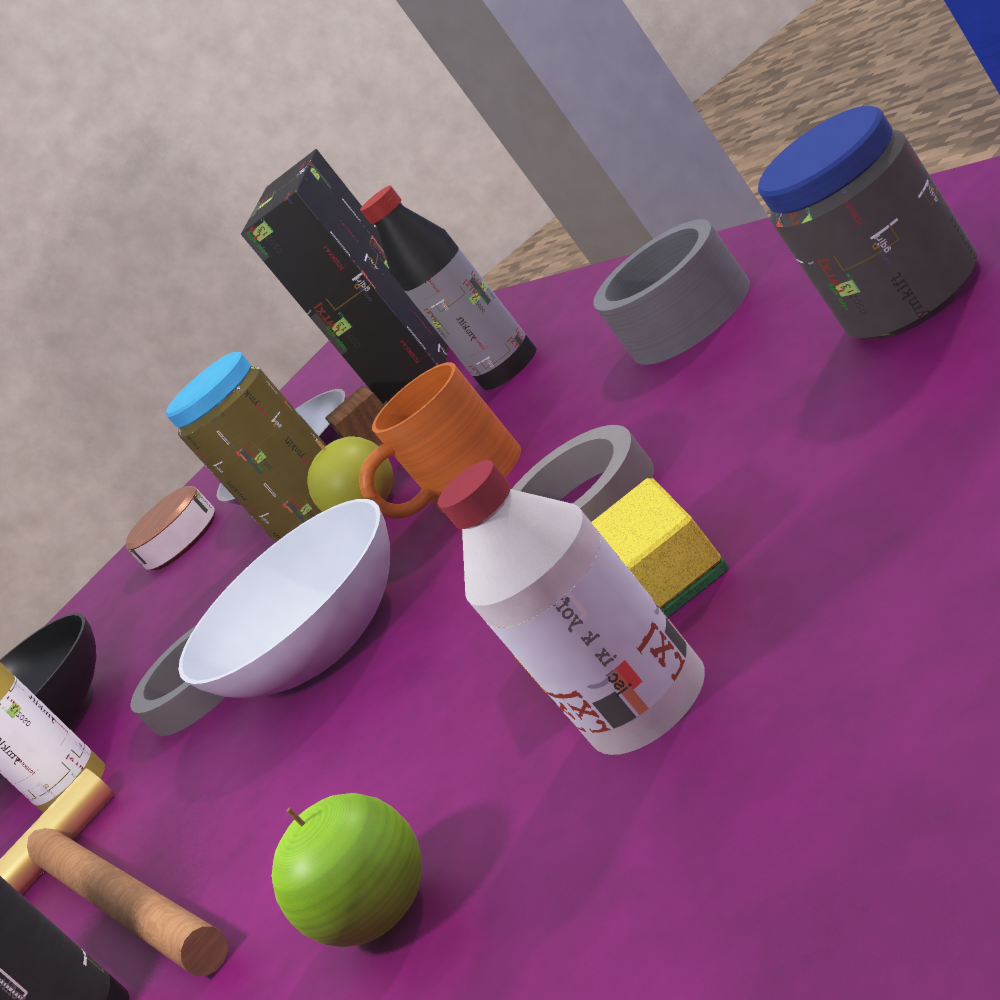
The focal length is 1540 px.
Please report the distance between the lens and the bottle seen at x=571, y=612. Give it in cm. Answer: 66 centimeters
Please report the distance between the lens and point x=269, y=635. Give it in cm. Answer: 106 centimeters
Please report the distance between the lens and point x=204, y=594. Give it in cm. Answer: 127 centimeters
Please report the distance between the lens and the mug seen at x=436, y=437. Give it in cm. Answer: 103 centimeters
Please report the distance between the lens and the box seen at x=342, y=276. Give it in cm. Answer: 128 centimeters
Please report the distance between the lens and point x=223, y=195. Give it in cm. Answer: 388 centimeters
